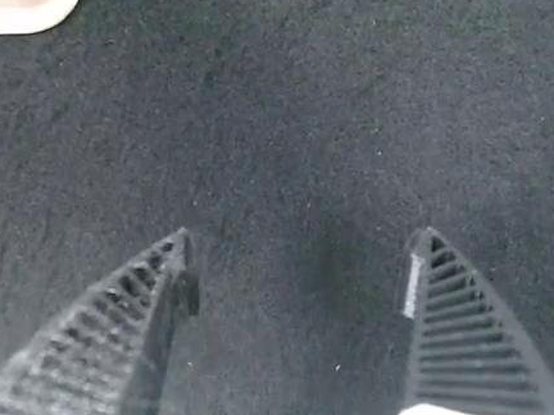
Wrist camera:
Query: depth from camera for the point at (214, 164)
[A] 4.7 cm
[B] 11.4 cm
[C] 7.3 cm
[D] 17.6 cm
Result: D
Query: Depth to the point at (36, 19), please.
[A] 18.5 cm
[B] 11.9 cm
[C] 28.6 cm
Result: A
Query: At what distance from the camera does the point at (476, 208) appear?
[A] 29.0 cm
[B] 17.3 cm
[C] 48.6 cm
Result: B
Query: distance from camera to the point at (240, 190)?
[A] 35.7 cm
[B] 73.1 cm
[C] 17.4 cm
Result: C
Query: Kindly provide the distance between the point at (240, 190) and the point at (214, 164).
Result: 1.1 cm
Query: How far off is the point at (525, 138) from whoever took this picture?
[A] 17.8 cm
[B] 8.3 cm
[C] 38.4 cm
[D] 82.8 cm
Result: A
Query: how far away is the point at (33, 283) from the camera in this shot
[A] 16.8 cm
[B] 29.0 cm
Result: A
